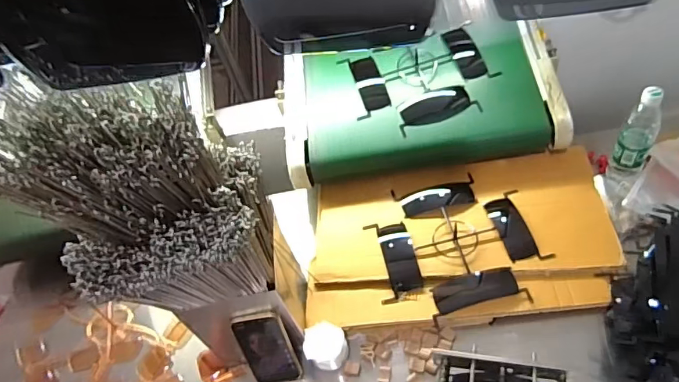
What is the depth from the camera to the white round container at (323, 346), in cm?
79.6
